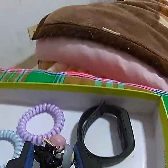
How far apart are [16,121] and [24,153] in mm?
89

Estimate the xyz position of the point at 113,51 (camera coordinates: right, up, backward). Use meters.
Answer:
(0.061, 0.067, -0.311)

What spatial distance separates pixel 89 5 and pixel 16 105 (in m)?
0.38

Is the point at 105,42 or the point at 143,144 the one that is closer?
the point at 143,144

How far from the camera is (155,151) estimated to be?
13.4cm

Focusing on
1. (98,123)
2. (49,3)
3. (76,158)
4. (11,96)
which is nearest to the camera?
(76,158)

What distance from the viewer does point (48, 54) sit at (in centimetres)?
39.6

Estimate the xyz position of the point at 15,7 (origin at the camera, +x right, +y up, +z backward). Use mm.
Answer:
(-408, 513, -860)

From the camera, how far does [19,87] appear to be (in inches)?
7.03

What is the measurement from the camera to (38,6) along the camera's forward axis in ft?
3.30

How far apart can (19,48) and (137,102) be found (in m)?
1.02

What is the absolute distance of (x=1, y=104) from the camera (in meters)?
0.19

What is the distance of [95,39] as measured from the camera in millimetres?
323

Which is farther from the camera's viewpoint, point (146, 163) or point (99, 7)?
point (99, 7)

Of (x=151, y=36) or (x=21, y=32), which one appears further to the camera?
(x=21, y=32)

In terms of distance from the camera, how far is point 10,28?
891 mm

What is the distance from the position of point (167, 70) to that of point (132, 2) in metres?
0.37

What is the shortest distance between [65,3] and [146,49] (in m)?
1.14

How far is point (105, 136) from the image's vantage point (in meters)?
0.15

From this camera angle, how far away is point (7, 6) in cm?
81.2

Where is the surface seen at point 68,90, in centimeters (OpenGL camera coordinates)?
(-1.7, -0.8, -17.1)

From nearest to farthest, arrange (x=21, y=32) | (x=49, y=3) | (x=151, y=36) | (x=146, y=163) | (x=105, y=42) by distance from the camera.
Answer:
1. (x=146, y=163)
2. (x=105, y=42)
3. (x=151, y=36)
4. (x=21, y=32)
5. (x=49, y=3)

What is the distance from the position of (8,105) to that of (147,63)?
0.26m
